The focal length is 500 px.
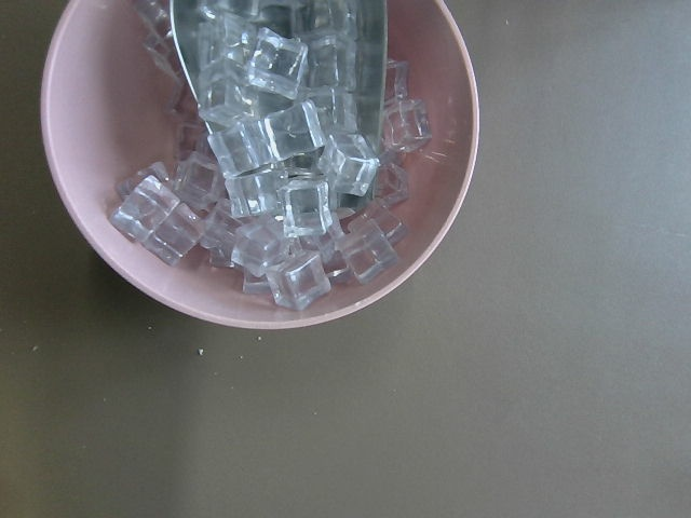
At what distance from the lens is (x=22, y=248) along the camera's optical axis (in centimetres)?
30.6

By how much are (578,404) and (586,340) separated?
0.045 m

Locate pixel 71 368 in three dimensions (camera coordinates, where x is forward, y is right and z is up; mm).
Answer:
(309, -170, -69)

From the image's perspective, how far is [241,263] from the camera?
0.256 meters

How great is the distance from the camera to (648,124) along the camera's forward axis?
362 millimetres

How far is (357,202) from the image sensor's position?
0.255m

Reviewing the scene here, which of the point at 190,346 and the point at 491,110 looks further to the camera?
the point at 491,110

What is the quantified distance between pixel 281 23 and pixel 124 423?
0.253 meters

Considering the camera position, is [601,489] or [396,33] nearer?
[396,33]

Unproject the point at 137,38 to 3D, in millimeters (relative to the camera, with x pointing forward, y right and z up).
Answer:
(264, -111, 116)

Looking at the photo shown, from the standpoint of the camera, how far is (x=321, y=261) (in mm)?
254

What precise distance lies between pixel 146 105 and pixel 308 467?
0.246 meters

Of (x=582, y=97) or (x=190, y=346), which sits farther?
(x=582, y=97)

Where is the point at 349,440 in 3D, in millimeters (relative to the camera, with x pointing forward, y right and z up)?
(332, 2, -122)

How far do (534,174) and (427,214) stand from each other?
0.421 ft

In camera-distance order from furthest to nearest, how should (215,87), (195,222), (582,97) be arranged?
(582,97) → (195,222) → (215,87)

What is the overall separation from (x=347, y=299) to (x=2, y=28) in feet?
0.898

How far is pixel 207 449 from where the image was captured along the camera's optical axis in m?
0.320

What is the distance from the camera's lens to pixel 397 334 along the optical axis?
0.337m

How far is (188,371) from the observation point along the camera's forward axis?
0.319m

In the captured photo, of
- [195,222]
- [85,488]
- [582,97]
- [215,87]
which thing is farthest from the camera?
[582,97]

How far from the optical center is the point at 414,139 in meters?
0.283

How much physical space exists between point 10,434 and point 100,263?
11.7cm
